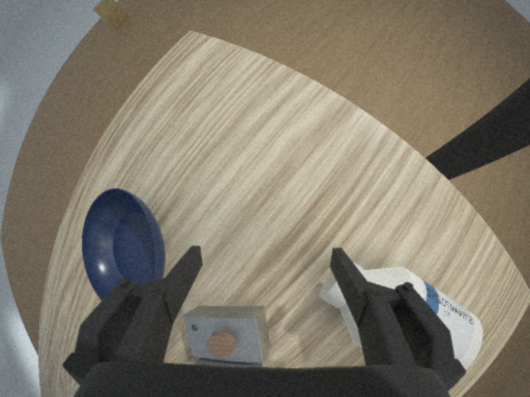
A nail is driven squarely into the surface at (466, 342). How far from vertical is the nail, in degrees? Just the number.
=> 20
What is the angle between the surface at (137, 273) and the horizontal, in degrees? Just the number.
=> 0
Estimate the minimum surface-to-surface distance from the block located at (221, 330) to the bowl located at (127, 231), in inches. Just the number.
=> 1.1
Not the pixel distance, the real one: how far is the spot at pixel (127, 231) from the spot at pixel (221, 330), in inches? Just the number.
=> 5.3
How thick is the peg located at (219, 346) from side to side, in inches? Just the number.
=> 0.8
